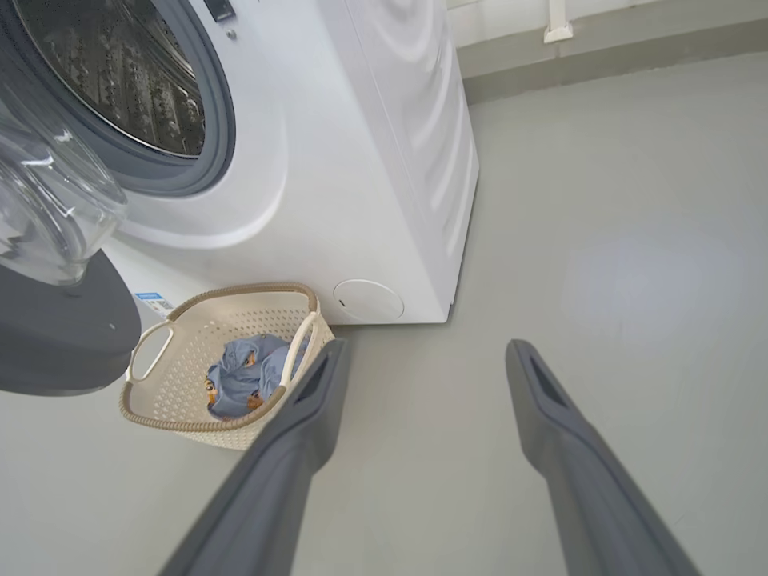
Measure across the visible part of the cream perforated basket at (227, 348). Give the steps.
True size ≈ 23.7 cm
Opposite edges: (166, 430), (277, 283)
Apparent size = √((277 − 166)² + (430 − 283)²) = 184 px
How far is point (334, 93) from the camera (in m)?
0.34
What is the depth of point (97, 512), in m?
0.58
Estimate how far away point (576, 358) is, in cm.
51.4
